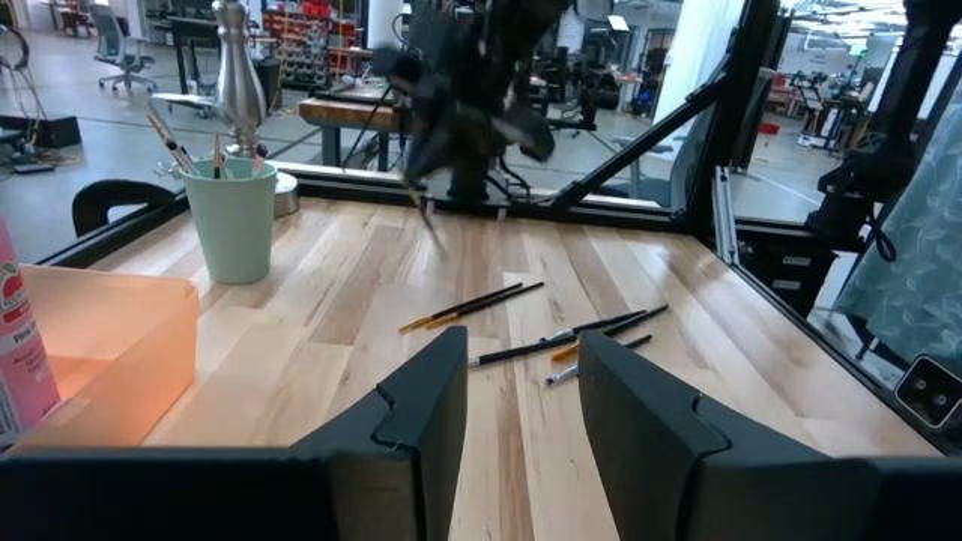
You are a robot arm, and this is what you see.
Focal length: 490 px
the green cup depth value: 43.4 cm
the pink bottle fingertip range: 29.9 cm
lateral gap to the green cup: 23.7 cm left
